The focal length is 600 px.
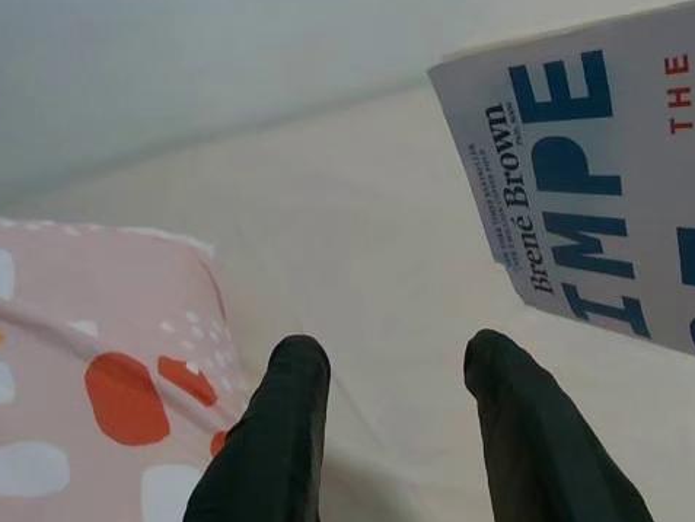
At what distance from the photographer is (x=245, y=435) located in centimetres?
7.5

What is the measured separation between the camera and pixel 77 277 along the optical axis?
47.8 cm

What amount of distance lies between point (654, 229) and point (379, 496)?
319 mm

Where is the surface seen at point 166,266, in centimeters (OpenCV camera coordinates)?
(-16.9, 0.5, 55.7)

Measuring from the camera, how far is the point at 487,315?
59.3cm

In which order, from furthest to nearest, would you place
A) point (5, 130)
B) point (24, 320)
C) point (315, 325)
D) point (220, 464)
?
point (5, 130) > point (315, 325) > point (24, 320) > point (220, 464)

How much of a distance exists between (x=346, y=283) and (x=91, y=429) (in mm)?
338

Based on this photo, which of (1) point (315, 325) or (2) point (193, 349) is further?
(1) point (315, 325)

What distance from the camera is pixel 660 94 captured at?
19.6 centimetres

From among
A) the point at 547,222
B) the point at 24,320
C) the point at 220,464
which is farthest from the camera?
the point at 24,320

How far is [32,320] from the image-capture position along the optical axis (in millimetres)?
417

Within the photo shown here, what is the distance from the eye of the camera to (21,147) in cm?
83.6

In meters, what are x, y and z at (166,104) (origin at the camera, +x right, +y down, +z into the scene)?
(-0.261, -0.226, 0.865)

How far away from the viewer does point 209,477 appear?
0.07 meters

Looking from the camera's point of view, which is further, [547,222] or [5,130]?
[5,130]

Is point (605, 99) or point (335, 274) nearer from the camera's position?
point (605, 99)

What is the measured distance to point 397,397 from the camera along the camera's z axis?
0.53 metres

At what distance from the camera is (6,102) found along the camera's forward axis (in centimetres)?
80.7

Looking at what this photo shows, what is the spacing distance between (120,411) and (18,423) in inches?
2.25

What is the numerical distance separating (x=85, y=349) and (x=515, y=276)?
11.44 inches

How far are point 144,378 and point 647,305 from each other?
0.31 metres

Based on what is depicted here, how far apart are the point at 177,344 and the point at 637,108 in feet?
1.19

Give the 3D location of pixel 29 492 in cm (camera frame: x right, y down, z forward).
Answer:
(-17.1, 12.4, 31.9)
